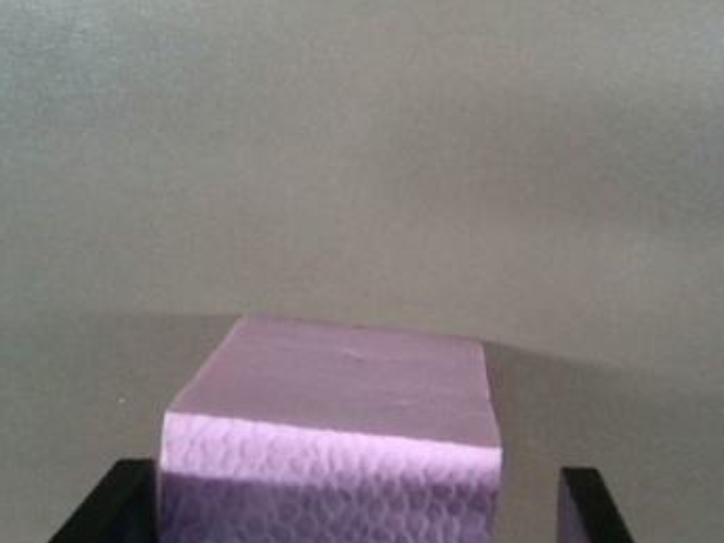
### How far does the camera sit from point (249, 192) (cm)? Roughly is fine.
Its depth is about 20 cm.

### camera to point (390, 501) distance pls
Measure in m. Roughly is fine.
Around 0.14 m.

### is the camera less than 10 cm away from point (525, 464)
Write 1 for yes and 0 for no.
0

